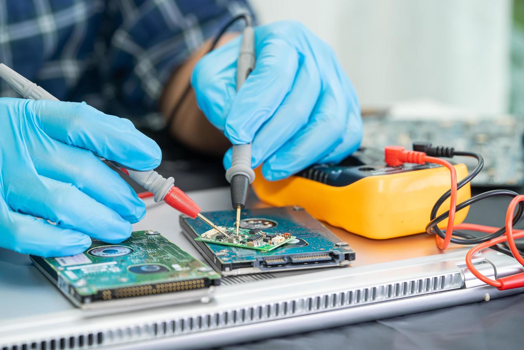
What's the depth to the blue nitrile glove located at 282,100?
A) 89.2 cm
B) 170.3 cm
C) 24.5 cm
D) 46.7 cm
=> D
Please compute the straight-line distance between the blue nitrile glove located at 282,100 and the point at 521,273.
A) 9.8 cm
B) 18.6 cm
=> B
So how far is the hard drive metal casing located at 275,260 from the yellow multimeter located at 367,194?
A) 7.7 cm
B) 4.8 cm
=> A
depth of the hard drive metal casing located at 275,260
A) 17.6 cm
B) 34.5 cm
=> B
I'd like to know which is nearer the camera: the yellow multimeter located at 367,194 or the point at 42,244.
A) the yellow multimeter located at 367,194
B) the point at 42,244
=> B
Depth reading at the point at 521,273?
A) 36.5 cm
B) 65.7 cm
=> A
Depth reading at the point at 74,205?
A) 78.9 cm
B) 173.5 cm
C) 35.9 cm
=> C
